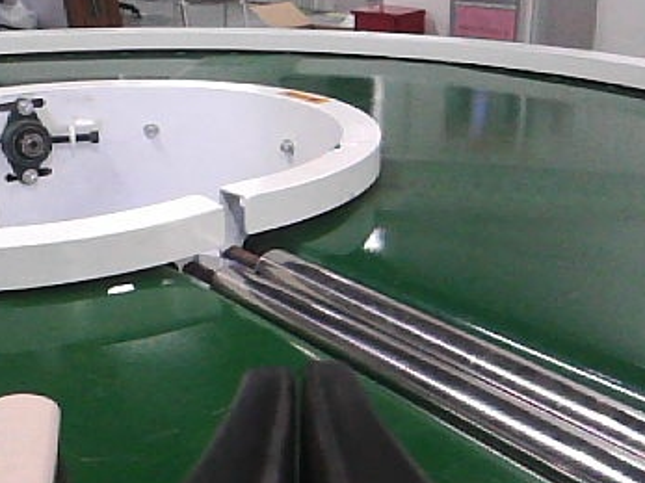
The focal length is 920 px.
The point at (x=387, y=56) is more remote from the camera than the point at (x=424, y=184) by twenty-eight inches.
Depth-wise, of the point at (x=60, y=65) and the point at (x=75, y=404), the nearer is the point at (x=75, y=404).
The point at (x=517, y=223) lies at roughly thirty inches from the camera.
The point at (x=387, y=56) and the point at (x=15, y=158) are twenty-eight inches apart.
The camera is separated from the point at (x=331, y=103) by forty-one inches.
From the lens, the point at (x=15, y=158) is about forty-four inches away.
